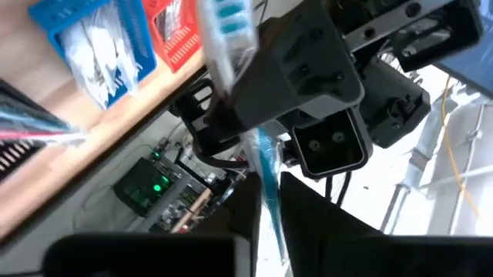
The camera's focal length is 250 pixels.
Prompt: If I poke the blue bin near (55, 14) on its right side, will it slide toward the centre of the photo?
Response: No

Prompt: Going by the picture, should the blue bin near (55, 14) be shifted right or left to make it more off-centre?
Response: Left

